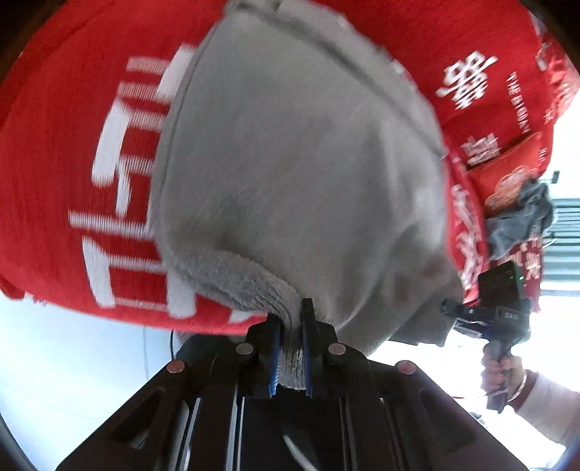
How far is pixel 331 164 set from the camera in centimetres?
16.0

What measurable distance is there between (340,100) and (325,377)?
0.671 feet

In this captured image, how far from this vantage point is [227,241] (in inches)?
5.07

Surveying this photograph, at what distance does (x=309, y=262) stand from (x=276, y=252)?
0.090ft

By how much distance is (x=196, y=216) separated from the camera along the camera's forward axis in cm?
12.0

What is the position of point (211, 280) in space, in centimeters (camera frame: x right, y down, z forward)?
(-4.3, 1.9, 11.6)

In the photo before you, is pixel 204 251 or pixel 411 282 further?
pixel 411 282

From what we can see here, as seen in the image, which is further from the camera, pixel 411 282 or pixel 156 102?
pixel 411 282

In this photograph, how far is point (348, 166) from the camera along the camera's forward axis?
6.68 inches

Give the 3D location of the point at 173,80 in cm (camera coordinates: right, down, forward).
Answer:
(-7.7, -10.8, 10.0)

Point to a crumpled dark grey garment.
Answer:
[518, 221]

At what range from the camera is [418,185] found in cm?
23.4

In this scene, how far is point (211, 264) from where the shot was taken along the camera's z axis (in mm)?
115

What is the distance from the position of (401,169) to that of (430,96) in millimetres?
458

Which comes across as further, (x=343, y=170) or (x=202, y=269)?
(x=343, y=170)

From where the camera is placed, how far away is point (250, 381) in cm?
6.7

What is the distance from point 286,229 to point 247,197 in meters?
0.03

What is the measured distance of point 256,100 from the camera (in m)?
0.12
